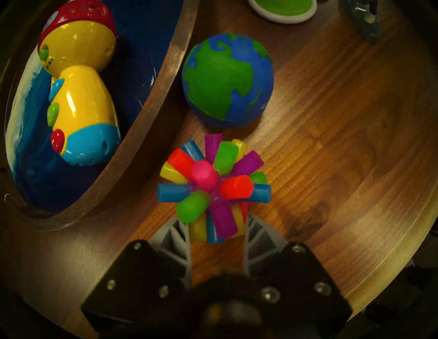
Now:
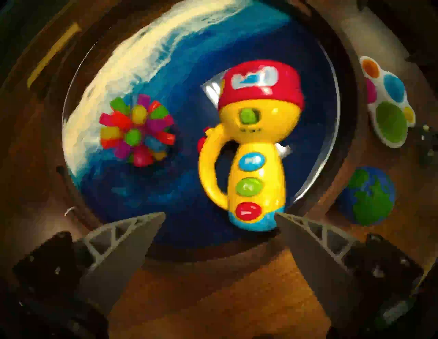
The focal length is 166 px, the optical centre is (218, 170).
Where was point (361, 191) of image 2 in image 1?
[188, 67]
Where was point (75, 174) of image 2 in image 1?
[12, 170]
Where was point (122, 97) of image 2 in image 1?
[27, 94]
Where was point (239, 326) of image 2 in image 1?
hidden
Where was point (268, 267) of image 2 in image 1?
[156, 215]
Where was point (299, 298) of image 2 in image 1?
[206, 251]
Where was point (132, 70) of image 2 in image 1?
[32, 71]
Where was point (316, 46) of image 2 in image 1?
out of view
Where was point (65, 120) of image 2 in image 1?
[5, 131]
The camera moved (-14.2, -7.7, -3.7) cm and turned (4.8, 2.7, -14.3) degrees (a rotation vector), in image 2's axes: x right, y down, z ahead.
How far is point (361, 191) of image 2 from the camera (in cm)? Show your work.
Match in image 1: (188, 67)
Lens distortion: too large to triangulate
Depth by eye ≈ 13.7 cm
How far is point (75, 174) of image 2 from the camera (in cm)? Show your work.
Match in image 1: (12, 170)
Lens distortion: too large to triangulate
Depth by eye ≈ 20.8 cm
